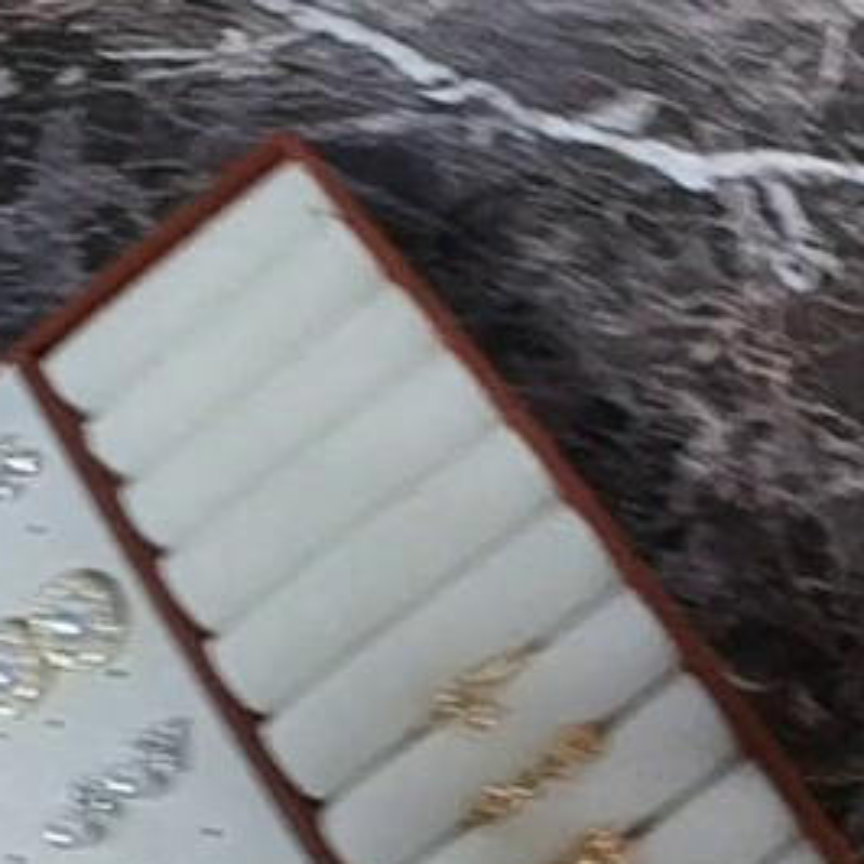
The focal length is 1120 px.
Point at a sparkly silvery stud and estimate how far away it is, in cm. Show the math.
Position in the image: (79, 622)
Endpoints: (77, 570), (77, 667)
Size in pixels = 667 - 570 = 97 px
Actual size ≈ 1.5 cm
Distance = focal length * actual size / size in pixels = 1120 * 1.5 / 97 = 17.3 cm
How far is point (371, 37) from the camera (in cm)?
20.9
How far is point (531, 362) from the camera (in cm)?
18.4
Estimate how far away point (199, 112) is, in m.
0.22
